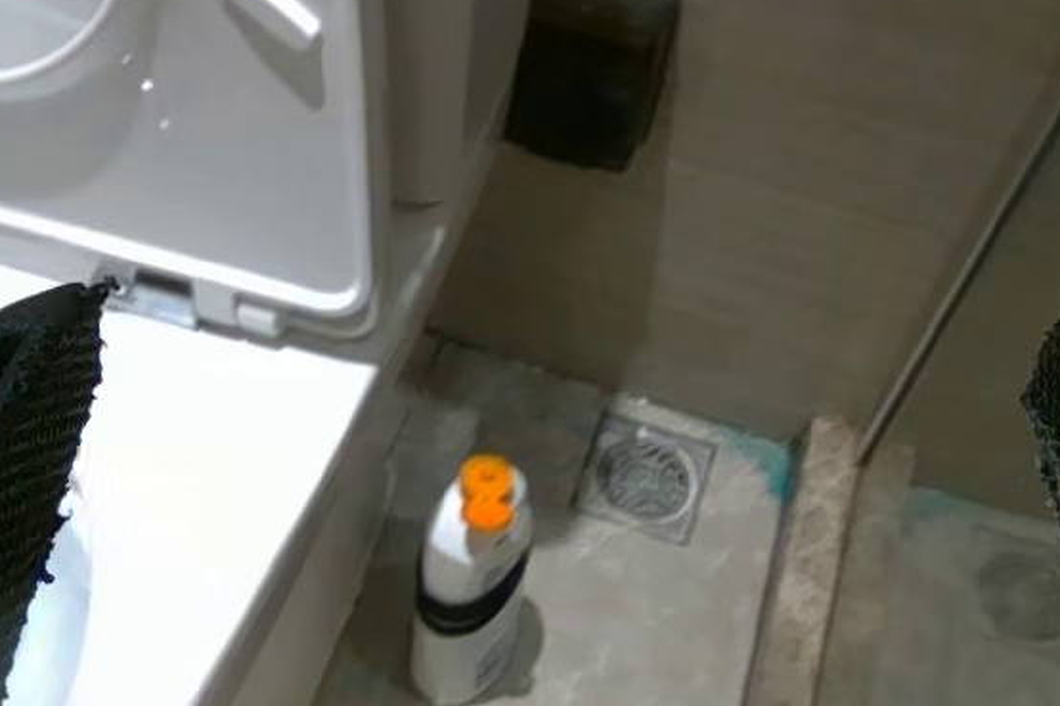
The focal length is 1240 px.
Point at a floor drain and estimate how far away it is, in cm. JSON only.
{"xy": [643, 473], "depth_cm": 102.7}
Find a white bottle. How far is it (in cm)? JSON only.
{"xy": [473, 565], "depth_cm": 73.4}
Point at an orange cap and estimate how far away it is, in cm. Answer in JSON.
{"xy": [490, 479], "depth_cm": 72.3}
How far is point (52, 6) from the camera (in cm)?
50.5
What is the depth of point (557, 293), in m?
0.991
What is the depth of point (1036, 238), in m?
0.740
